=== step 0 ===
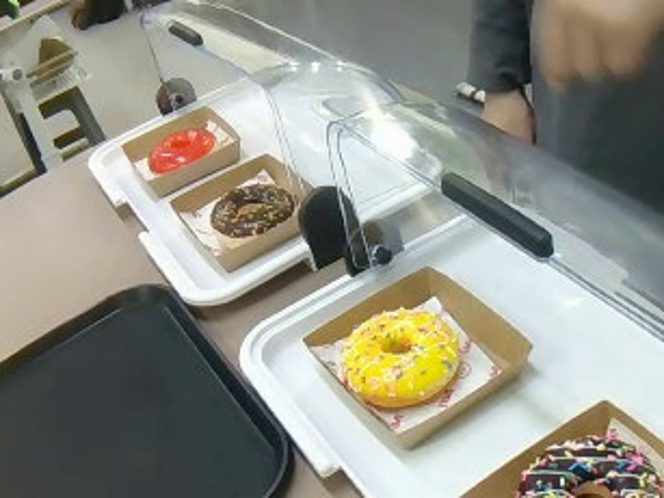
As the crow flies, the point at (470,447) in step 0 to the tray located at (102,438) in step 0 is 32cm.
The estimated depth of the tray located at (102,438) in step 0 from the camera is 65cm.
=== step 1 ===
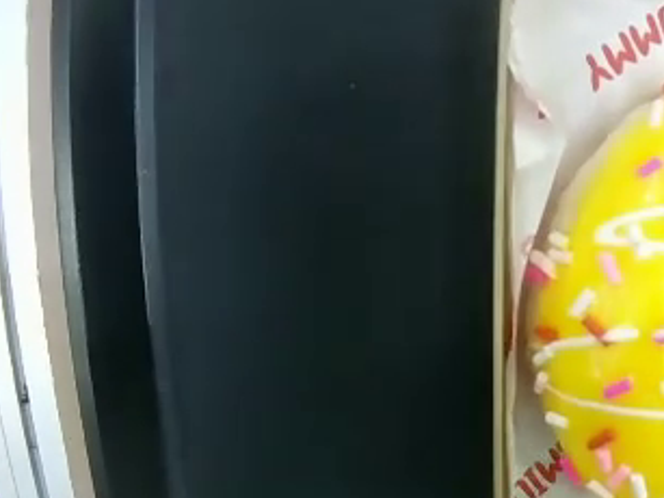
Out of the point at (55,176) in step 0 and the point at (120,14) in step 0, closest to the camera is the point at (55,176) in step 0.
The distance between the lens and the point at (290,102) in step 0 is 67cm.
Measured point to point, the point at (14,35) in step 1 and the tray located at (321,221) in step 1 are 21cm apart.
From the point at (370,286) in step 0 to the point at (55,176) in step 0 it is 62cm.
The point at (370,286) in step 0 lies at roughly 69cm from the camera.
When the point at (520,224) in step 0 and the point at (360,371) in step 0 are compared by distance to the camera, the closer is the point at (520,224) in step 0.
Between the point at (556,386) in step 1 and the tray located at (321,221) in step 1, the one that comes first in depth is the point at (556,386) in step 1.
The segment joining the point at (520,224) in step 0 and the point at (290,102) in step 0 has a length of 32cm.
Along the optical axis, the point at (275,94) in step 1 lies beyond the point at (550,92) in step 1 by 4cm.
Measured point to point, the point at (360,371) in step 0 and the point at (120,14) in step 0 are 477cm apart.
